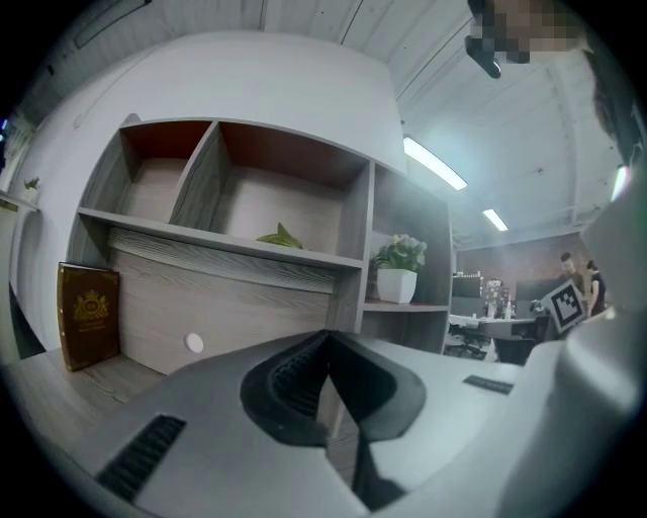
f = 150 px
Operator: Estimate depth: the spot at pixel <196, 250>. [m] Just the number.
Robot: 0.264
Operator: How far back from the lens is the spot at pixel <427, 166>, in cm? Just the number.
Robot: 141.5
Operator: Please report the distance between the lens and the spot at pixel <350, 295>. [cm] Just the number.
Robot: 25.4
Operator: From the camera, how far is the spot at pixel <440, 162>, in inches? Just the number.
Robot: 51.2
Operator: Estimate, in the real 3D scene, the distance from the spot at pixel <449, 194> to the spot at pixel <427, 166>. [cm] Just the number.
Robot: 147.2
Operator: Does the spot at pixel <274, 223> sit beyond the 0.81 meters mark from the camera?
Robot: No
